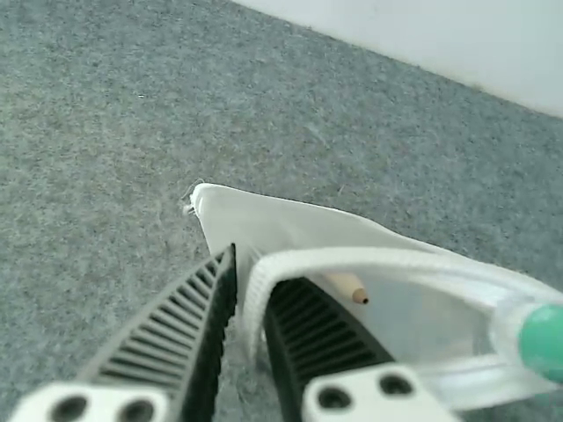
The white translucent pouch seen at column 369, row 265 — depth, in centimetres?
The camera is 12.4 cm from the white translucent pouch seen at column 369, row 265.
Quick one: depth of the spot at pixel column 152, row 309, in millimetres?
Roughly 103 mm.
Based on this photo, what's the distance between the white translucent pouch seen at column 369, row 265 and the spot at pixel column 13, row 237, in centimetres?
Just about 23.4 cm.
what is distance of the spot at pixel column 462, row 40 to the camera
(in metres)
Maybe 0.382 m.
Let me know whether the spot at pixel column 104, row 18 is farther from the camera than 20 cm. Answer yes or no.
yes
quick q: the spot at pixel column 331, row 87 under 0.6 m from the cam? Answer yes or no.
yes
